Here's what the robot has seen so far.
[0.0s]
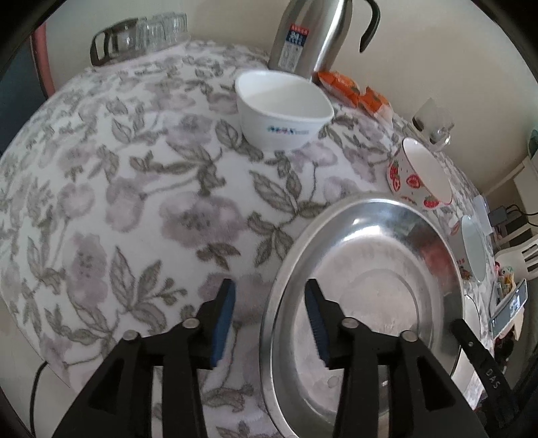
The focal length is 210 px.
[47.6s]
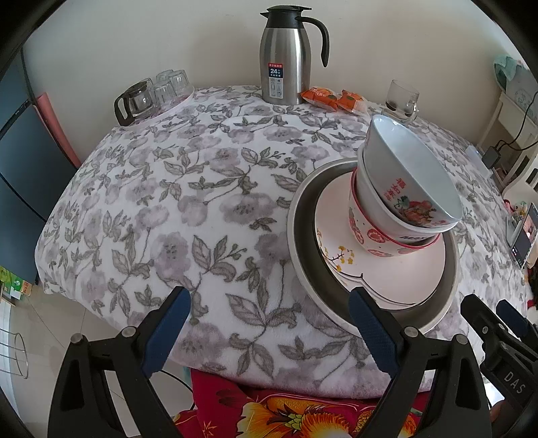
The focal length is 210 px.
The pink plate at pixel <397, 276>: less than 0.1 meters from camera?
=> No
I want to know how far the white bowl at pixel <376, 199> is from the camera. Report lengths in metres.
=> 0.143
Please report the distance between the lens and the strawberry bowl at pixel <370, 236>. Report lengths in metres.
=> 0.177
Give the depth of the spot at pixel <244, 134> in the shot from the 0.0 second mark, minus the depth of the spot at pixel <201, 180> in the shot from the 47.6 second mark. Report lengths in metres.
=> -0.111
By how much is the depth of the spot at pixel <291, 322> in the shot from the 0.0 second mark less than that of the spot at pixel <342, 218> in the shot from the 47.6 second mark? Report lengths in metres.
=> 0.097
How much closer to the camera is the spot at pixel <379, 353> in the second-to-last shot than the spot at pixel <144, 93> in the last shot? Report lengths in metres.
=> 0.374
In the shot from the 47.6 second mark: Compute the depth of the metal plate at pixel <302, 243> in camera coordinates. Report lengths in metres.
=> 0.201
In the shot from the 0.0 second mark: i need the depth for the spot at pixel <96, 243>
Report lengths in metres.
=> 0.147
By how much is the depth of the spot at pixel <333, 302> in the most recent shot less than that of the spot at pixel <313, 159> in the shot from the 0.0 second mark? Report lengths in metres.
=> 0.069
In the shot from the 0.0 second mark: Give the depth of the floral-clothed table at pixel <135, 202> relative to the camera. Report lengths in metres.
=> 0.172
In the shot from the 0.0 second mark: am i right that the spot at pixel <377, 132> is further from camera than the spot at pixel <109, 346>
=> Yes
